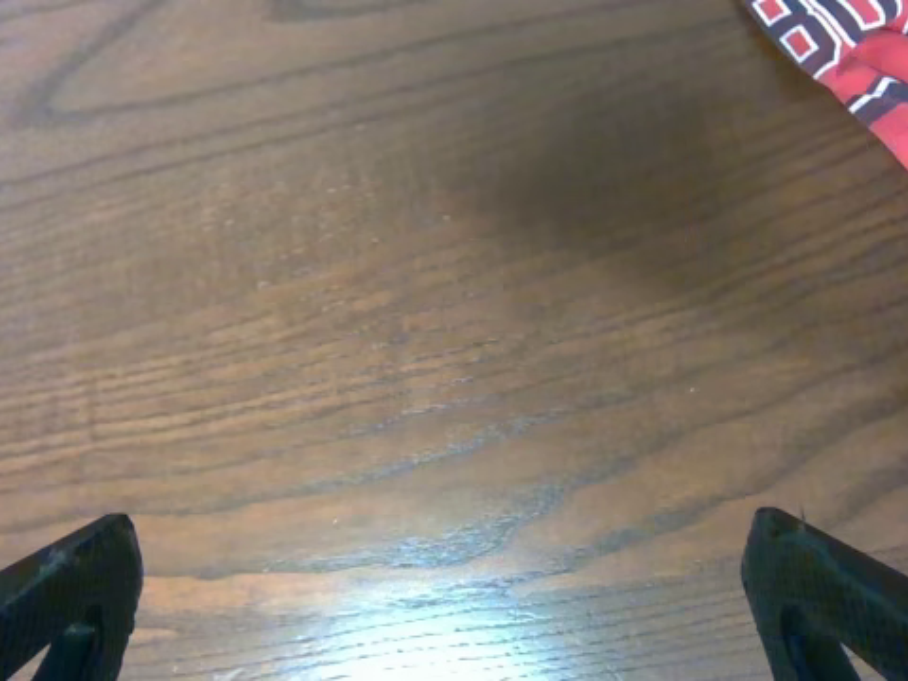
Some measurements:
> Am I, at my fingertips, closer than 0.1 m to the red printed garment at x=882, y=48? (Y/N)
N
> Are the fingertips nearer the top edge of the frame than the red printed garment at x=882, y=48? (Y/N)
N
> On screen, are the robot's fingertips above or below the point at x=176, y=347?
below
